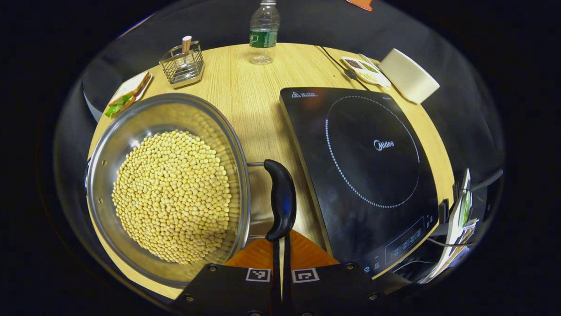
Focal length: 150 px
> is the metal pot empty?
No, it has a lot of pale yellow beans in it.
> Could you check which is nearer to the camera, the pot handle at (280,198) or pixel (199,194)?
pot handle at (280,198)
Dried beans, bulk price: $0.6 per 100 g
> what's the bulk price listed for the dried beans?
The dried beans are listed at $0.6 per 100 g.
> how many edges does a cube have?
12 edges
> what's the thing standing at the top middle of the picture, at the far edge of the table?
It's a clear plastic bottle with a green label.
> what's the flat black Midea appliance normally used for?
It's used for heating pots and pans to cook food.
